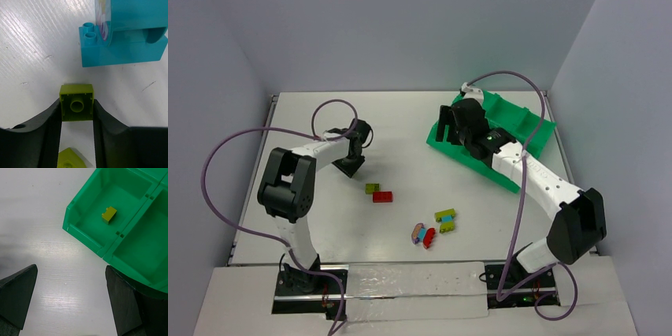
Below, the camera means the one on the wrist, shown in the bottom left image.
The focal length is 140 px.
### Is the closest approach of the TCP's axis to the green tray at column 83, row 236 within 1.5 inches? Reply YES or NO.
NO

